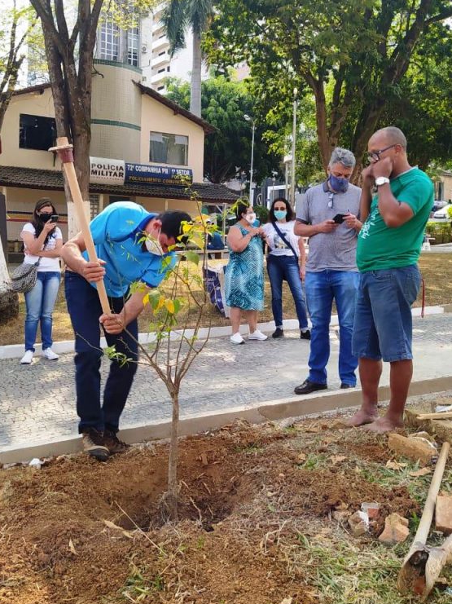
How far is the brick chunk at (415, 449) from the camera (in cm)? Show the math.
Edges: (387, 438), (437, 455)
Physical size ≈ 29.0 cm
Size in pixels = √((437 - 387)² + (455 - 438)²) = 53 px
Focal length ≈ 620 px
Distance from the camera = focal length · physical size / size in pixels = 620 · 29.0 / 53 = 339.2 cm
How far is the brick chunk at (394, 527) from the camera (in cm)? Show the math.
Edges: (394, 512), (394, 545)
Physical size ≈ 13.4 cm
Size in pixels = 545 - 512 = 33 px
Distance from the camera = focal length · physical size / size in pixels = 620 · 13.4 / 33 = 251.8 cm
